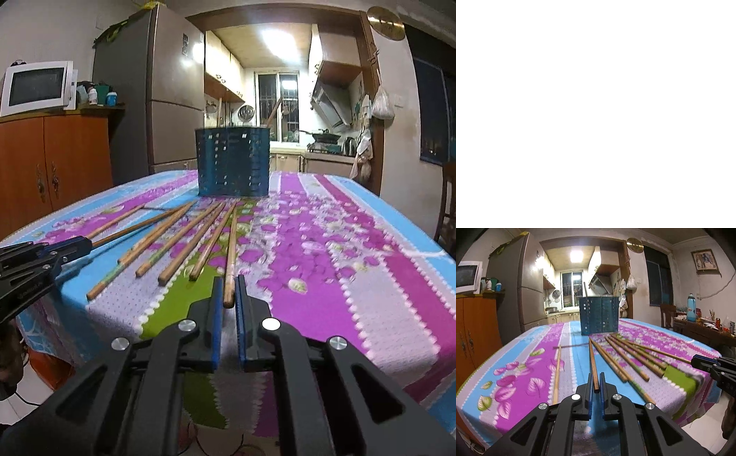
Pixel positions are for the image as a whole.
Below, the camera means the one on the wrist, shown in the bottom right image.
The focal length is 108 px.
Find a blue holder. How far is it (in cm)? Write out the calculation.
Pixel: (598, 316)
Edges: (579, 316), (618, 313)
Size in pixels = √((618 − 579)² + (316 − 313)²) = 39 px
Physical size ≈ 14.0 cm
Depth = focal length × physical size ÷ size in pixels = 108 × 14.0 ÷ 39 = 38.8 cm
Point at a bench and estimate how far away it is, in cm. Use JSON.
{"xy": [526, 368], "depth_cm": 18.3}
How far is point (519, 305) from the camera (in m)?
0.712
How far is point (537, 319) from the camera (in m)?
1.020
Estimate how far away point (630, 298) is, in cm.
152.4
